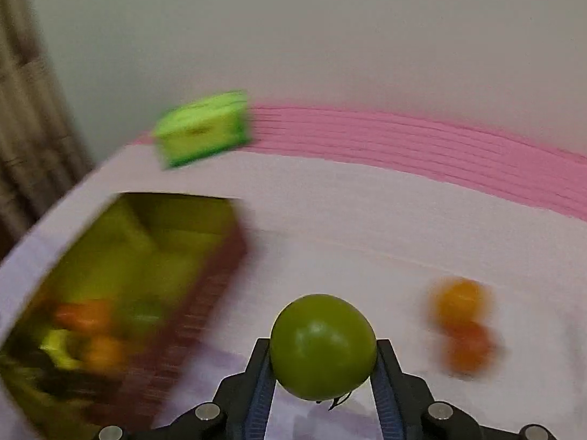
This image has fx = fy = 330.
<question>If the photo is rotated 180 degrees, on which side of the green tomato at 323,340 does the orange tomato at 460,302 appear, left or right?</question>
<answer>Left.</answer>
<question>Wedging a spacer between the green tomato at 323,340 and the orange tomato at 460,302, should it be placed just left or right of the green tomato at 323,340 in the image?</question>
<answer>Right.</answer>
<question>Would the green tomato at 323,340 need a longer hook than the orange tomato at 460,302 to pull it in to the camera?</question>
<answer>No.</answer>
